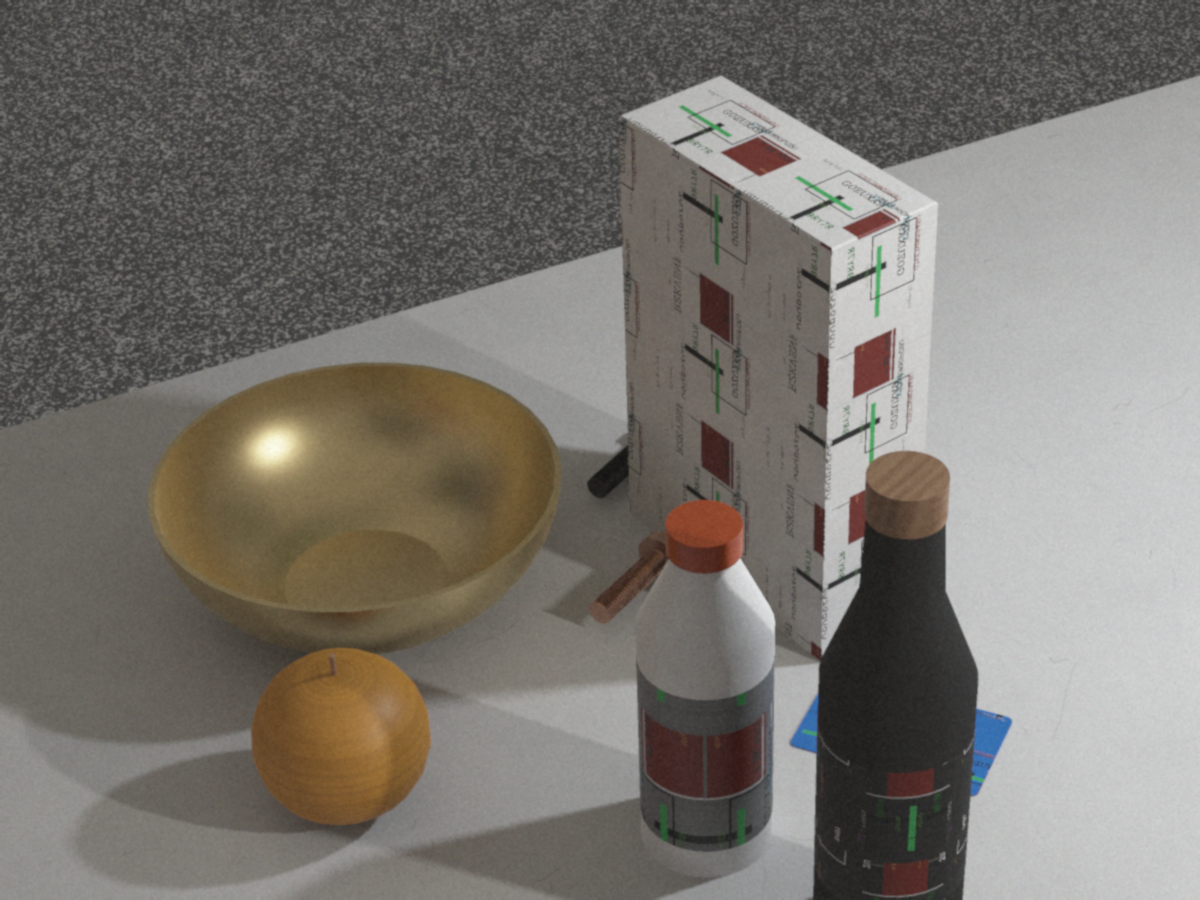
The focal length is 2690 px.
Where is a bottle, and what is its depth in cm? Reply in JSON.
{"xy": [705, 700], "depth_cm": 106.0}
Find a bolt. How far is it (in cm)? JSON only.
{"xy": [632, 579], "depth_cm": 125.2}
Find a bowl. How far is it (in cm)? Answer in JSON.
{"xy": [356, 504], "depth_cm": 131.8}
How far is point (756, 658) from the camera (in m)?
1.058
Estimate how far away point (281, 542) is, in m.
1.298
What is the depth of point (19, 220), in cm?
285.2
